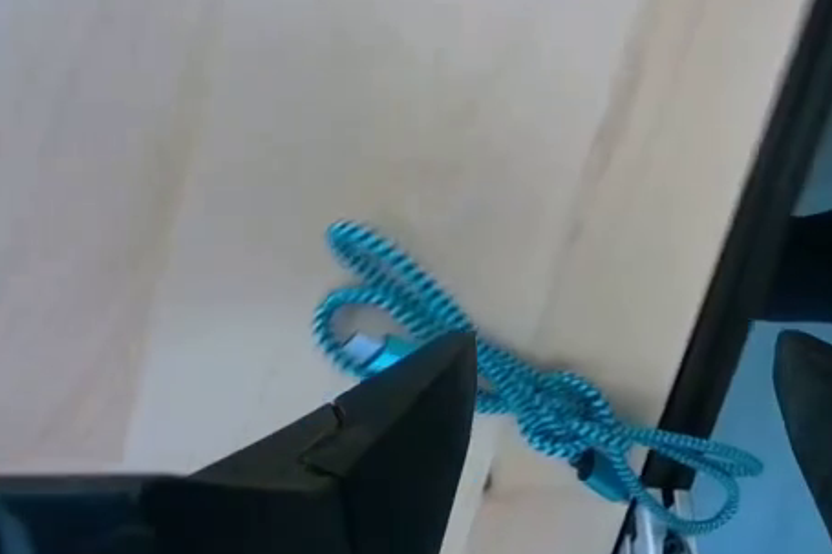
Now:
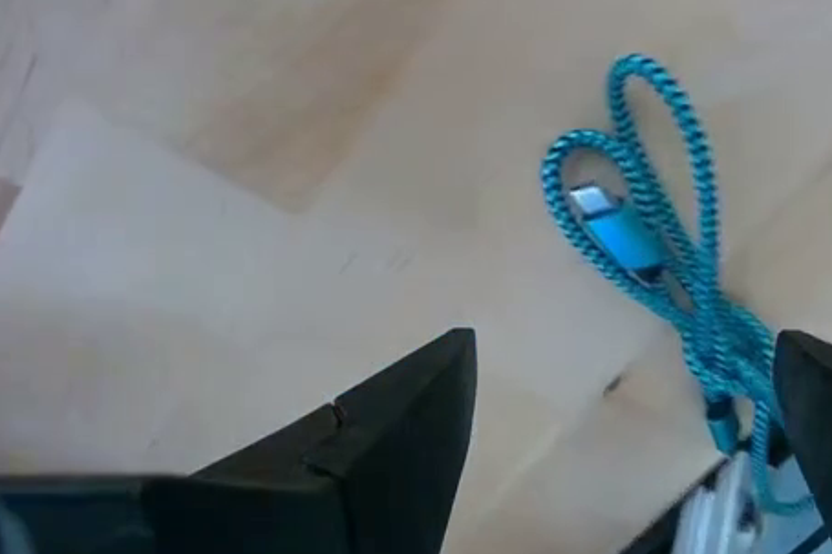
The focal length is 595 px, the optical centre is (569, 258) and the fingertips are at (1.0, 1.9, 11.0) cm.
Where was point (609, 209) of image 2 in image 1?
[380, 348]
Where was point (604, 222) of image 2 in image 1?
[380, 361]
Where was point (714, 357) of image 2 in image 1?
[546, 428]
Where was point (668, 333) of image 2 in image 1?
[513, 418]
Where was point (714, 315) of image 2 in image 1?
[525, 393]
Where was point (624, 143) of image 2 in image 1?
[377, 287]
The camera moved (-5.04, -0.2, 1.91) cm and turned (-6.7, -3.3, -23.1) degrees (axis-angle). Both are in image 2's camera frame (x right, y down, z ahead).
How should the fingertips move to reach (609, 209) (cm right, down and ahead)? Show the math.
In image 1: (380, 348)
Lens distortion: small
Without the rotation = (380, 348) rotated by (6.7, 3.3, 23.1) degrees = (411, 206)
Disparity in x = 411 - 609 = -198 px
Pixels from centre = 411 - 569 = -158 px
Depth = (focal length * move right - pixels from centre * move ahead) / disparity = (595 * (-5.04) - (-158) * 1.91) / (-198) = (-2998.8 - (-301.78)) / (-198) = -2697.02 / (-198) = 13.6 cm
Right of the camera = (x - centre x) * depth / focal length = (609 - 569) * 13.6 / 595 = 0.9 cm
Down from the camera = (y - centre y) * depth / focal length = (209 - 258) * 13.6 / 595 = -1.1 cm
Offset = (right, down, depth) - fingertips = (0.9, -1.1, 13.6) - (1.0, 1.9, 11.0) = (-0.1, -3.0, 2.6) cm
Between the fingers? no
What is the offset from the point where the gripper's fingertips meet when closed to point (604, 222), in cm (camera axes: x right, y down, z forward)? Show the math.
In image 1: (380, 361)
Lens distortion: small
Without the rotation = (380, 361) rotated by (6.7, 3.3, 23.1) degrees = (406, 218)
Disparity in x = 406 - 604 = -198 px
Pixels from centre = 406 - 569 = -163 px
Depth = (focal length * move right - pixels from centre * move ahead) / disparity = (595 * (-5.04) - (-163) * 1.91) / (-198) = (-2998.8 - (-311.33)) / (-198) = -2687.47 / (-198) = 13.6 cm
Right of the camera = (x - centre x) * depth / focal length = (604 - 569) * 13.6 / 595 = 0.8 cm
Down from the camera = (y - centre y) * depth / focal length = (222 - 258) * 13.6 / 595 = -0.8 cm
Offset = (right, down, depth) - fingertips = (0.8, -0.8, 13.6) - (1.0, 1.9, 11.0) = (-0.2, -2.7, 2.6) cm
Between the fingers? no
